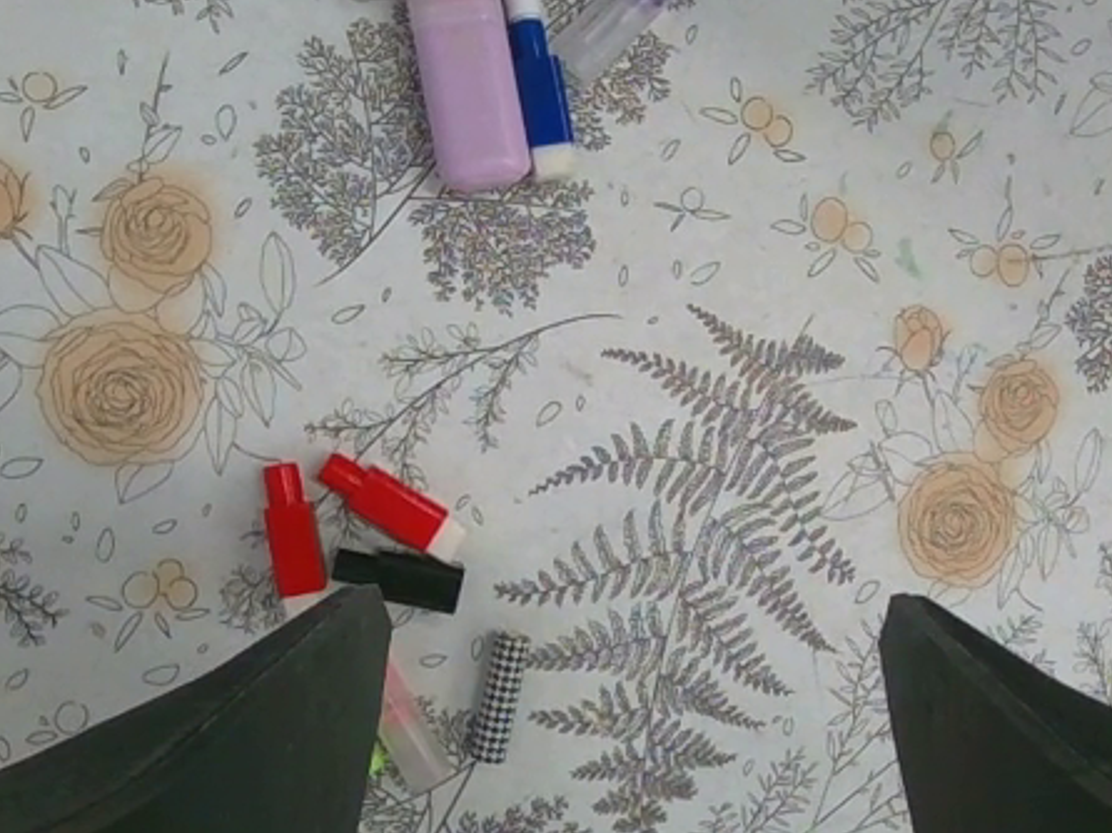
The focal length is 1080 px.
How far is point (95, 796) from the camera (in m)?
0.078
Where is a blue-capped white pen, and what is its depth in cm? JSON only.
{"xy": [542, 91], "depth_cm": 28.1}
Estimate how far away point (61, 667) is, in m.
0.272
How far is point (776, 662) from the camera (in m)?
0.316
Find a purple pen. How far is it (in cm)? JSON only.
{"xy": [599, 33], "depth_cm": 28.6}
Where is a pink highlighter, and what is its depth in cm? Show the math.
Position in the image: (452, 63)
Edge pixels: (411, 32), (504, 15)
Span in pixels = √((504 − 411)² + (32 − 15)²) = 95 px
True span ≈ 2.4 cm
Depth = focal length × true span ÷ span in pixels = 1080 × 2.4 ÷ 95 = 27.3 cm
